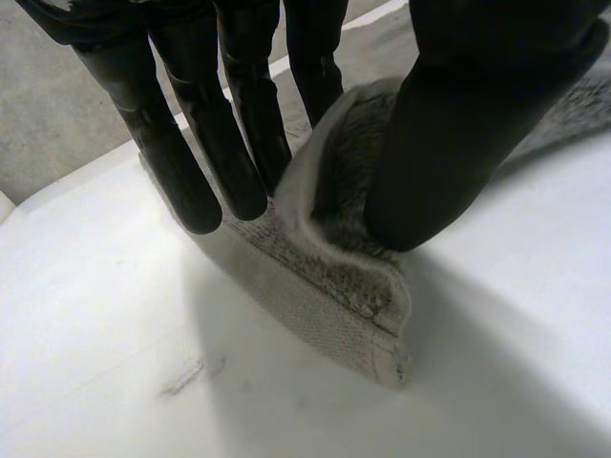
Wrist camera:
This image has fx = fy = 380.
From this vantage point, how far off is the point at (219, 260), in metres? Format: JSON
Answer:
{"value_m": 0.188}
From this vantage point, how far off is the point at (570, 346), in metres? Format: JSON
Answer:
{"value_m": 0.101}
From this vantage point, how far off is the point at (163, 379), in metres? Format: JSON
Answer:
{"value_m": 0.139}
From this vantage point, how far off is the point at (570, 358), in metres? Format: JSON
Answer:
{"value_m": 0.099}
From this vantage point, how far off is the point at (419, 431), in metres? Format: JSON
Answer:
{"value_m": 0.095}
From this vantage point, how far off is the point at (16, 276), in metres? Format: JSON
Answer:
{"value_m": 0.303}
